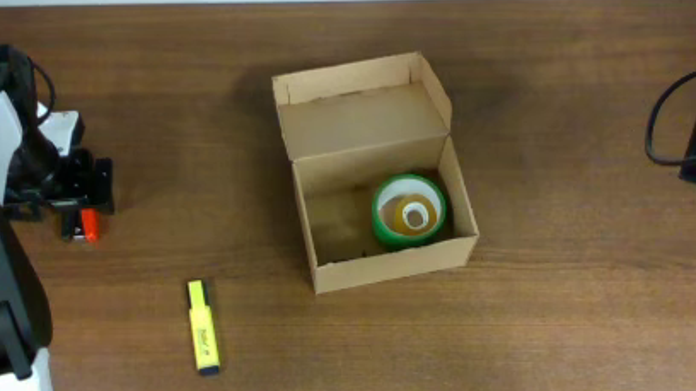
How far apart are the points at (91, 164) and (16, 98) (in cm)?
17.2
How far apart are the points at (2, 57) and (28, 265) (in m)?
0.309
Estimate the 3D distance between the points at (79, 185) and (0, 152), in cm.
21.1
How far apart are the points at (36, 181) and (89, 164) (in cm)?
6.9
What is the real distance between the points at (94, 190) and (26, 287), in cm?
33.1
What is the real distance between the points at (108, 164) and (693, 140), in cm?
62.9
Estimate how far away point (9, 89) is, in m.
0.718
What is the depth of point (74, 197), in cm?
87.5
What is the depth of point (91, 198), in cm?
88.6
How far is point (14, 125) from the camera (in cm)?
71.0
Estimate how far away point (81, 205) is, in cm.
88.7
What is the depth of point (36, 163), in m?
0.818
